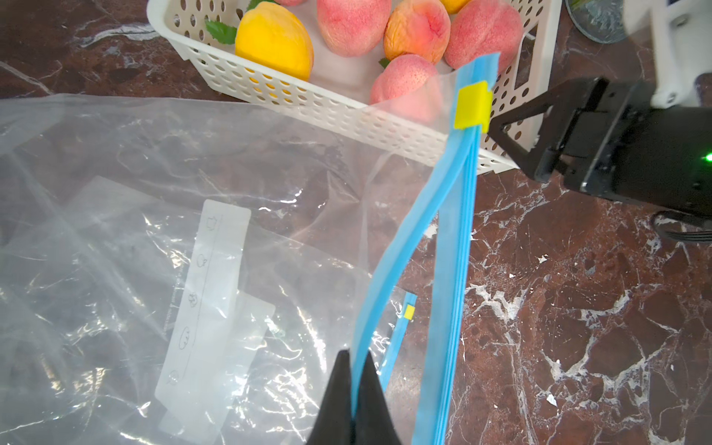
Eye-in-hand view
Question: Tell me the distance between the camera and the point at (379, 36).
Answer: about 10.3 inches

Question: Tell me the distance between the camera and the point at (233, 375).
Answer: about 9.7 inches

Question: Tell me the distance between the camera and the point at (632, 287).
Answer: about 13.5 inches

Question: Tell me the distance between the camera and the point at (270, 315).
Answer: about 10.1 inches

